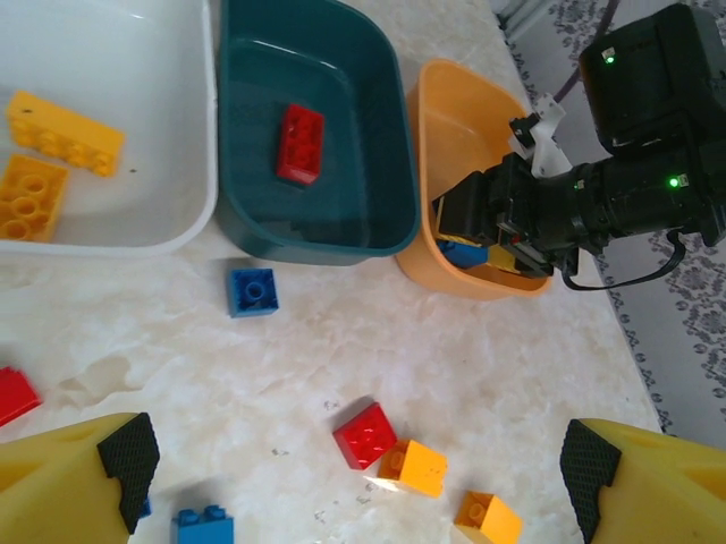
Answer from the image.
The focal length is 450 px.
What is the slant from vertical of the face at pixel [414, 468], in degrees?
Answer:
88°
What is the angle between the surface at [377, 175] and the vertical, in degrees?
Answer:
6°
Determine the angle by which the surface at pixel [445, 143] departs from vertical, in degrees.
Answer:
88°
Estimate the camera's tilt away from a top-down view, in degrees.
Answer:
36°
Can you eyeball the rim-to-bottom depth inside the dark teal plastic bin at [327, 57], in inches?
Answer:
2.6 inches
